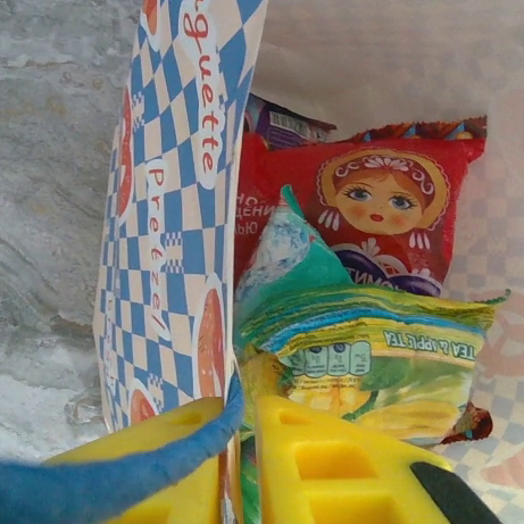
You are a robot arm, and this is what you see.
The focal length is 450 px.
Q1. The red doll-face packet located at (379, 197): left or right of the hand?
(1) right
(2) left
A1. (1)

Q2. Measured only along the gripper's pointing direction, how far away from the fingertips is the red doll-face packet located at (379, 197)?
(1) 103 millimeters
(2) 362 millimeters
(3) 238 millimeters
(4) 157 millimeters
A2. (4)

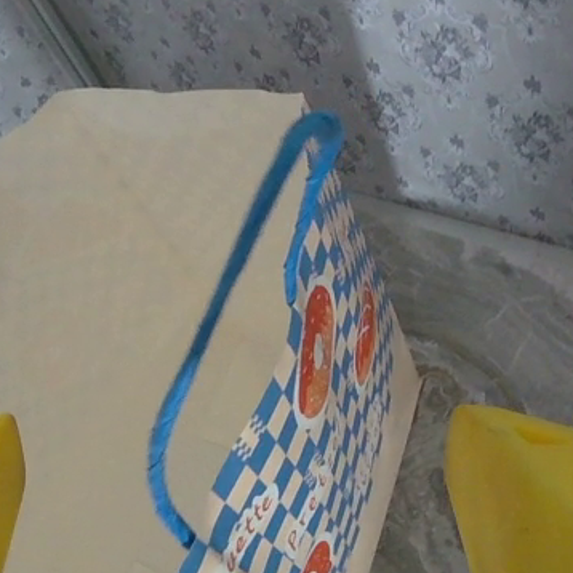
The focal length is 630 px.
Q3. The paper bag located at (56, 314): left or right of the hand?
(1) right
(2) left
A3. (2)

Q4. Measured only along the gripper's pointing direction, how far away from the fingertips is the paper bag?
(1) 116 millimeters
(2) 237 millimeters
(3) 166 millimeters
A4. (2)

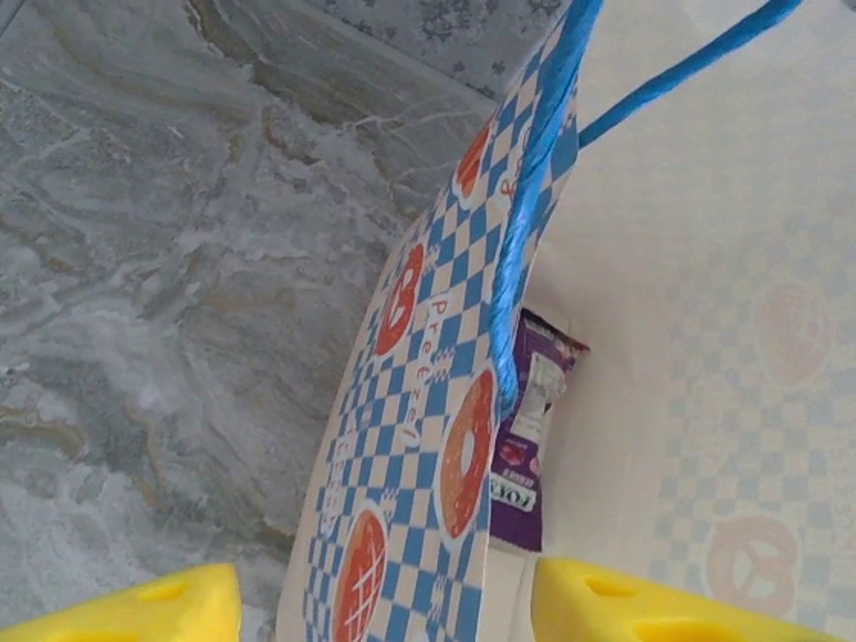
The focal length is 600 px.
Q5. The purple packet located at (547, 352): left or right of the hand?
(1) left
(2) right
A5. (2)

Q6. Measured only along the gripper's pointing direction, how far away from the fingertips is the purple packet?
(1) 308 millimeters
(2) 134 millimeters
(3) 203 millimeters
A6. (1)

